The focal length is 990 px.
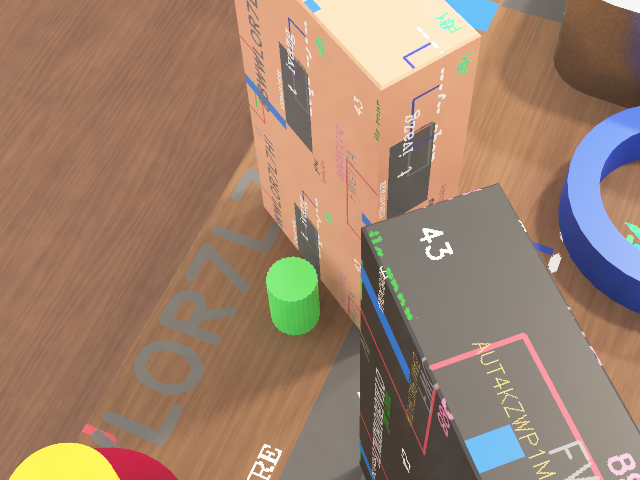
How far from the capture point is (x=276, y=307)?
16.41 inches

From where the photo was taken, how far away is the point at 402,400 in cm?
26.9

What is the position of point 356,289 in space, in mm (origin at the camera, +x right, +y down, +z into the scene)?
(15, 20, 407)

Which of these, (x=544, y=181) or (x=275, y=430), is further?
(x=544, y=181)

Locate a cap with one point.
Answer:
(293, 295)

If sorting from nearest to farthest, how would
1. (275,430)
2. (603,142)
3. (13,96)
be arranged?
(275,430) → (603,142) → (13,96)

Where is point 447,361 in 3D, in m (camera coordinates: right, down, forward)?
(0.030, 0.028, 0.229)

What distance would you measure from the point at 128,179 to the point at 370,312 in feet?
3.712

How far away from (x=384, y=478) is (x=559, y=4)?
0.989 ft

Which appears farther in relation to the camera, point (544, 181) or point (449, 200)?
point (544, 181)

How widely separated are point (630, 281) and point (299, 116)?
6.46 inches

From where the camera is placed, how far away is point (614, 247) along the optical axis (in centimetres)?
42.4

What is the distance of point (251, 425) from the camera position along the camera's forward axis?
1.353ft

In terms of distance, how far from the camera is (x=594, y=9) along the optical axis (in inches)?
17.96

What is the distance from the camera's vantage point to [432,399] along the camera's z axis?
233 mm

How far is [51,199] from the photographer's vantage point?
135.2 cm

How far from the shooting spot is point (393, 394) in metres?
0.279

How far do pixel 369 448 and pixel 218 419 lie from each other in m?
0.082
